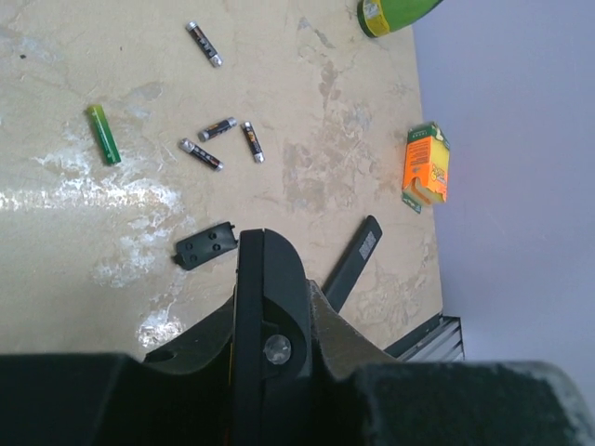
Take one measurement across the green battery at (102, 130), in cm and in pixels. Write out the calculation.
True size ≈ 4.3 cm
Edge pixels: (93, 105), (115, 163)
Size in pixels = √((115 - 93)² + (163 - 105)²) = 62 px
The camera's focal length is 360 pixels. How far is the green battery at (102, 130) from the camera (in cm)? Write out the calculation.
Distance from the camera = focal length · true size / size in pixels = 360 · 4.3 / 62 = 25.0 cm
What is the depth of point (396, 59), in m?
0.629
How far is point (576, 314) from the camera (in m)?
0.597
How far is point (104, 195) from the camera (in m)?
0.269
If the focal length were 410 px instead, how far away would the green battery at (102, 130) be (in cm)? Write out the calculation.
Distance from the camera = focal length · true size / size in pixels = 410 · 4.3 / 62 = 28.4 cm
